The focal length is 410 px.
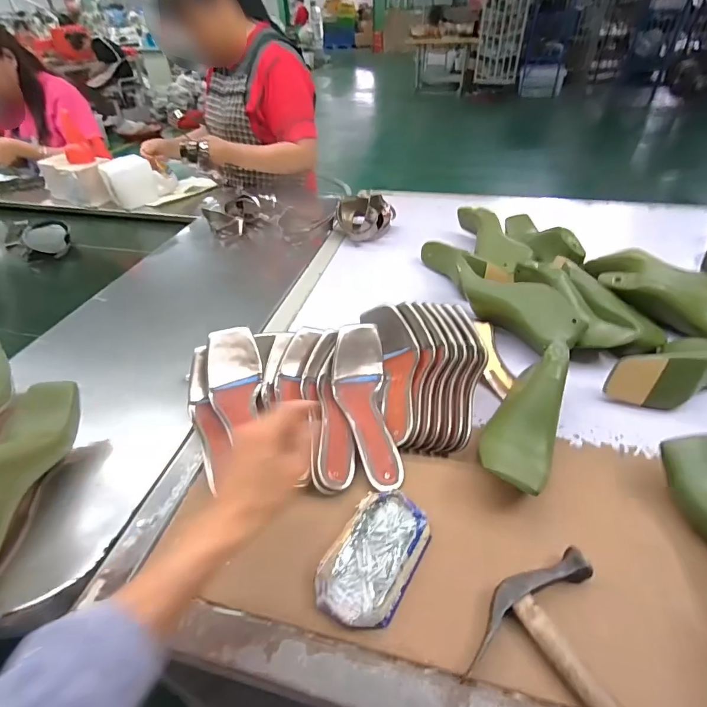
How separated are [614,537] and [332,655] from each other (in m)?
0.295

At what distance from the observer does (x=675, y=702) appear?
32.0 cm

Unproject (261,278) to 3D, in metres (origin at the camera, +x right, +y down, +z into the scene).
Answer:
(-0.246, -0.202, 1.095)

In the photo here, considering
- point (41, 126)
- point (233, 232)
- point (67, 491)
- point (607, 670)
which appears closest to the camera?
point (607, 670)

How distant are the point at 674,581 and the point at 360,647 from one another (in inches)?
11.49

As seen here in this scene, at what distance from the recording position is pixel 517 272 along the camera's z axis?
731 mm

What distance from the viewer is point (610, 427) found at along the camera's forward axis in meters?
0.538

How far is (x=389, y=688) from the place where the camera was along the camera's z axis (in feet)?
1.100

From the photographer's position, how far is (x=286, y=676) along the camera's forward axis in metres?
0.346

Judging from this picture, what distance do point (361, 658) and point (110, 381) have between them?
0.751 m

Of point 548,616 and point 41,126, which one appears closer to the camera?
point 548,616

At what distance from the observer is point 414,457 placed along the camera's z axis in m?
0.515

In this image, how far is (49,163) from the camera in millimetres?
1222

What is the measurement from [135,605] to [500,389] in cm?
49.2

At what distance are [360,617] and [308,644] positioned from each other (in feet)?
0.175

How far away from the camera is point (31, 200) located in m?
1.426

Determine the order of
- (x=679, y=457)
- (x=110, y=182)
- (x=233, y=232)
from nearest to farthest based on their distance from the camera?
(x=679, y=457) → (x=233, y=232) → (x=110, y=182)

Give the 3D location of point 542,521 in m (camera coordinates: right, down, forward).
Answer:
(0.200, 0.178, 0.433)

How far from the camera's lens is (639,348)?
2.048 feet

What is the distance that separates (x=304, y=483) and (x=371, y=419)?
0.118 meters

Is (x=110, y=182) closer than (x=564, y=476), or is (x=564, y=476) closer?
(x=564, y=476)

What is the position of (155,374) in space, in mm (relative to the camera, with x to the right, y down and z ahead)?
(-448, 48, 926)
